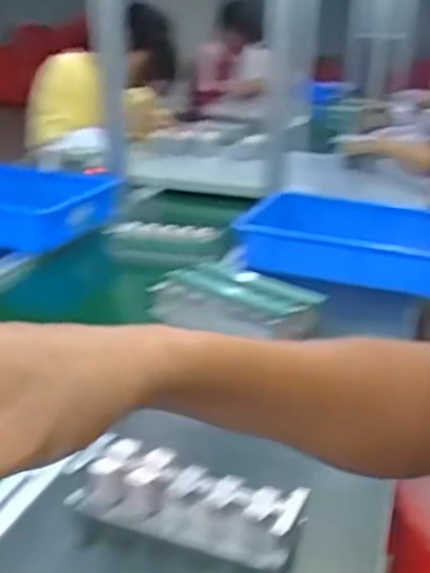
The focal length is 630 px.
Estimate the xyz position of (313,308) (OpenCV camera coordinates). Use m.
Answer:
(0.132, 0.030, 0.846)

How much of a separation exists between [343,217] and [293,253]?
0.250m

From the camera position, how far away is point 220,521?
1.618 ft

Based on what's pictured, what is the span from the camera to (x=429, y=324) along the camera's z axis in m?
1.585

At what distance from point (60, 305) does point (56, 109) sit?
3.554 ft

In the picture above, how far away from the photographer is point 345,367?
341mm

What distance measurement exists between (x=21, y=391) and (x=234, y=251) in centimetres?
93.6

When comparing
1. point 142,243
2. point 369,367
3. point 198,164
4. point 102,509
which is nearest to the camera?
point 369,367

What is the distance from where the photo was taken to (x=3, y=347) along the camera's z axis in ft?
0.911

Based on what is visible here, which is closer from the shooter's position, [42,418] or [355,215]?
[42,418]

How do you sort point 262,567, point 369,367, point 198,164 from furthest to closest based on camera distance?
point 198,164 > point 262,567 > point 369,367

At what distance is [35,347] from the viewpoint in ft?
0.918

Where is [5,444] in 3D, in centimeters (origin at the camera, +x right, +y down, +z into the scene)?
(-8.6, 6.5, 26.3)

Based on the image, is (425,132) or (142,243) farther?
(425,132)

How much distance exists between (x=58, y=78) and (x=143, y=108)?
0.251 m

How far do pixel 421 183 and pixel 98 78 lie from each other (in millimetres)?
988

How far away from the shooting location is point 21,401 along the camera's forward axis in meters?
0.266

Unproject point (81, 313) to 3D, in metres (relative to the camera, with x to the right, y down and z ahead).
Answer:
(-0.251, 0.055, 1.241)

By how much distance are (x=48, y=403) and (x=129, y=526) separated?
10.73 inches

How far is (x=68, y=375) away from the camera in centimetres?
27.3

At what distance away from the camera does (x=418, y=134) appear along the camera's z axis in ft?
7.547

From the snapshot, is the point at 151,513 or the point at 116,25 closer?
the point at 151,513

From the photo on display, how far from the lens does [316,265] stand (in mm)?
1051
